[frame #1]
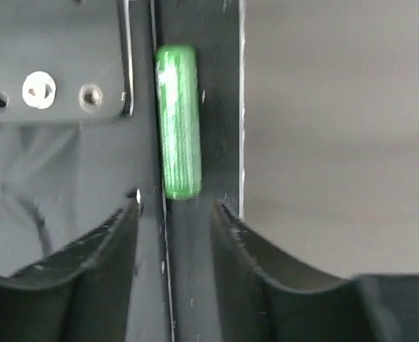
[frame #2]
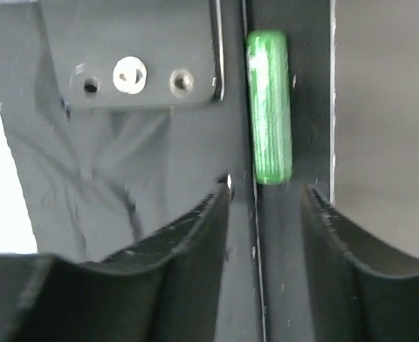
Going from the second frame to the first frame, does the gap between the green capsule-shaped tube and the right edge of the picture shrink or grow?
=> Grow
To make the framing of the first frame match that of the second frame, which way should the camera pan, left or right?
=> Left
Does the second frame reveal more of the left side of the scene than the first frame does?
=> Yes
